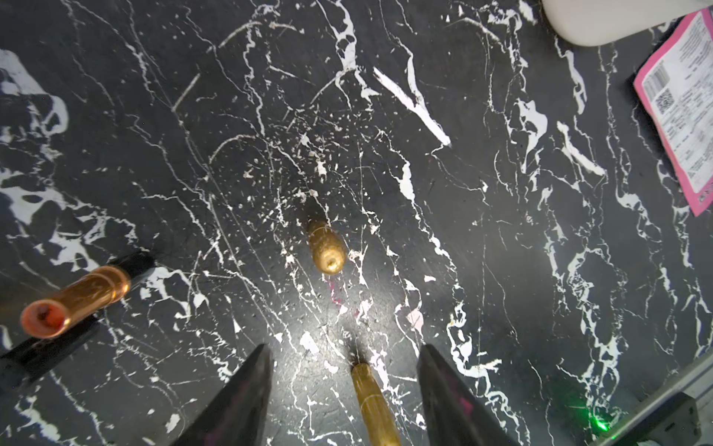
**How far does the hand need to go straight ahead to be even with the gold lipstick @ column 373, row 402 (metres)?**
Something like 0.039 m.

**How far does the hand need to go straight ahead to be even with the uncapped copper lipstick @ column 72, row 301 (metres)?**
Something like 0.021 m.

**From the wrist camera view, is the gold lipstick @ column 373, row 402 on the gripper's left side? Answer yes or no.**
no

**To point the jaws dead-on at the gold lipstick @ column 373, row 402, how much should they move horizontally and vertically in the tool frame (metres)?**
The gripper should go 0.018 m right and 0.099 m down.

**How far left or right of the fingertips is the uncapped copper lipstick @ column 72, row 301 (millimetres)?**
Looks like 123 mm left.

